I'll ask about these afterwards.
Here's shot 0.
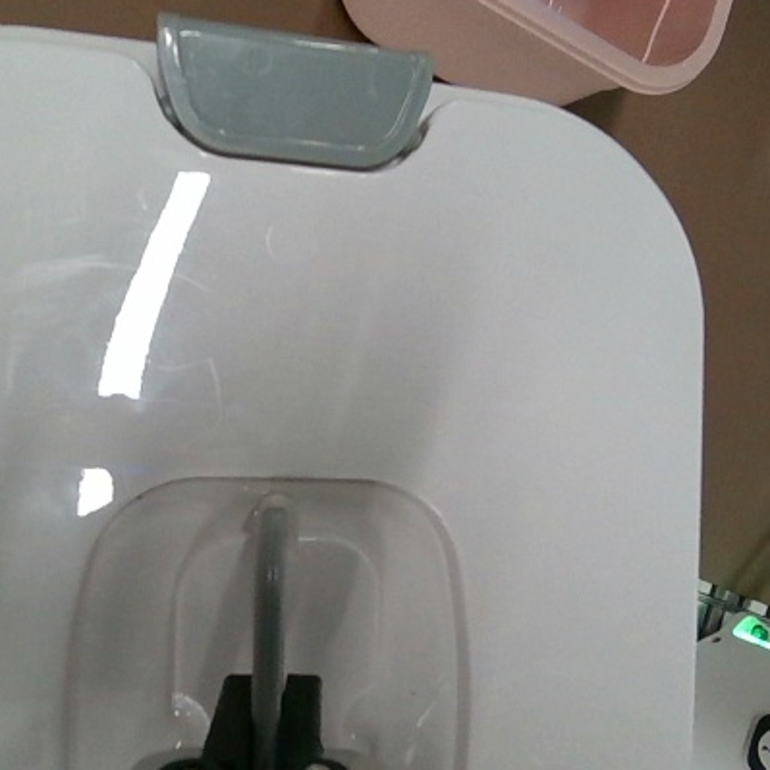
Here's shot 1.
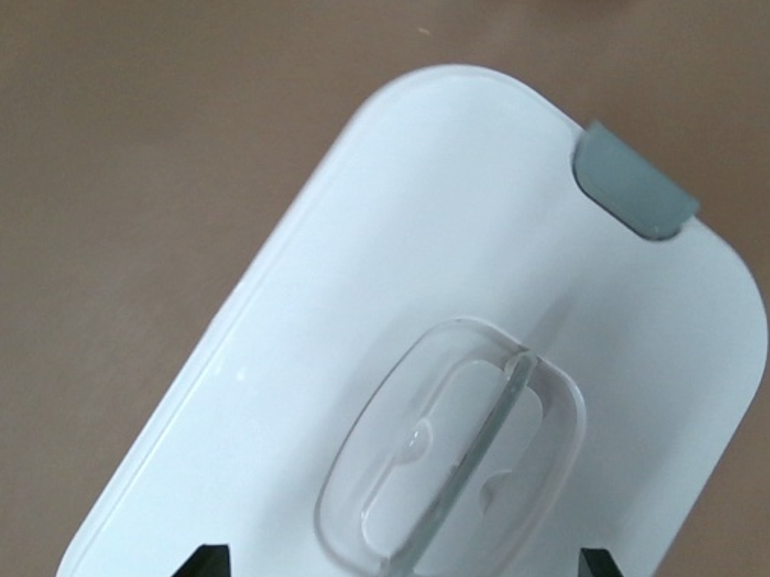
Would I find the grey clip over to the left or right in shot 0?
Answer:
left
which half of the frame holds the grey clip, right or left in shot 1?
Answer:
right
